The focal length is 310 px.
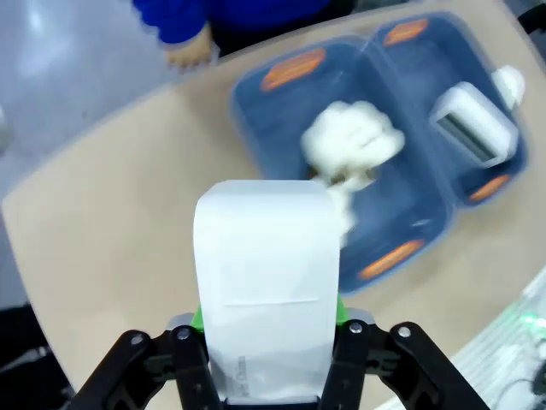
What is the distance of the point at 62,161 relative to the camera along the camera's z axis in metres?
0.411

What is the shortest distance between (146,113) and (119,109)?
1.081m

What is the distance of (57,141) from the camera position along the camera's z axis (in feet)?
4.166

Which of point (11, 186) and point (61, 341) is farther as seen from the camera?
point (11, 186)

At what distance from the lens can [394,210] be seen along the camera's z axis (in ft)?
1.412

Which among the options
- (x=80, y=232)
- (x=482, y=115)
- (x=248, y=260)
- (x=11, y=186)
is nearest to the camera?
(x=248, y=260)

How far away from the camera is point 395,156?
1.415ft

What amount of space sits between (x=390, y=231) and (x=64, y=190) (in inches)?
19.65

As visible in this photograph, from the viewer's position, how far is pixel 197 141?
1.398 feet

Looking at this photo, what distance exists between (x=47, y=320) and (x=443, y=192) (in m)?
0.621

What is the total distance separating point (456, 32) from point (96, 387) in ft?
1.928

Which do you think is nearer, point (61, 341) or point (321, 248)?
point (321, 248)

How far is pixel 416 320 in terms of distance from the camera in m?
0.425

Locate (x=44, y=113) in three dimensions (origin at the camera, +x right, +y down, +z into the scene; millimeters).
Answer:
(-1208, -490, 1277)

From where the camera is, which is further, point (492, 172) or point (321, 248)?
point (492, 172)

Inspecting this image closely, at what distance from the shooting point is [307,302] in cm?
9.6

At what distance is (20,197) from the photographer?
40.1cm

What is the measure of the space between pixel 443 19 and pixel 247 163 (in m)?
0.397

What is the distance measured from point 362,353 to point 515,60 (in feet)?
2.482

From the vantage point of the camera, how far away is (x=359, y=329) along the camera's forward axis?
0.335 feet

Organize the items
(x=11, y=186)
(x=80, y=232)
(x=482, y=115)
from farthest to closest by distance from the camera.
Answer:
(x=11, y=186), (x=80, y=232), (x=482, y=115)

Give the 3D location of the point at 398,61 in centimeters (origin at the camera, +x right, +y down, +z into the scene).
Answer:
(20.8, -23.9, 44.8)

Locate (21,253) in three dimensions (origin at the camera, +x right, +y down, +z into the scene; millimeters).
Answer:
(-422, 80, 394)
